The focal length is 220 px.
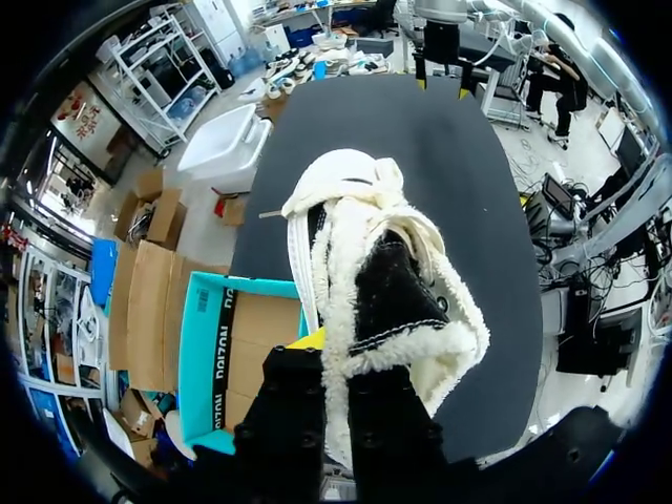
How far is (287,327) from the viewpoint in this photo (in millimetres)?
398

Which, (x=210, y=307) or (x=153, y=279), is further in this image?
(x=153, y=279)

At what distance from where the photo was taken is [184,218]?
64.46 inches

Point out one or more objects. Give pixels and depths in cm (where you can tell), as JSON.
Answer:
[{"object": "shoe", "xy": [389, 285]}, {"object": "shoebox", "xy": [201, 358], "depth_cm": 31.1}]

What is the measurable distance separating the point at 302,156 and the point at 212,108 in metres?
3.072

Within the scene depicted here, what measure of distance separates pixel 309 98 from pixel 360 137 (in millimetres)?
319

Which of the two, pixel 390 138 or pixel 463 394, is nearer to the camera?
pixel 463 394

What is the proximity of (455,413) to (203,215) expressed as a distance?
195.6 cm

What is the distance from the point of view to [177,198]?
133.4 cm

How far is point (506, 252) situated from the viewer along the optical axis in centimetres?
36.5

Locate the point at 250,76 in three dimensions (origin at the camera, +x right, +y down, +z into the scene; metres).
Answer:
(-1.398, -2.719, 2.557)

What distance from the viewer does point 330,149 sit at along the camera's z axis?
542mm

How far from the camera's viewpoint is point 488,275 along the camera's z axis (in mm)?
359

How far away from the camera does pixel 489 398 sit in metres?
0.273

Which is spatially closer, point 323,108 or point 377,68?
point 323,108

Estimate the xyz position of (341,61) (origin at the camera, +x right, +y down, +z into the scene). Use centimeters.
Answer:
(2.4, -121.6, 108.2)

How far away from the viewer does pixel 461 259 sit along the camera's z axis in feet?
1.255

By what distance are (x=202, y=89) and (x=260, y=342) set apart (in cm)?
362.3
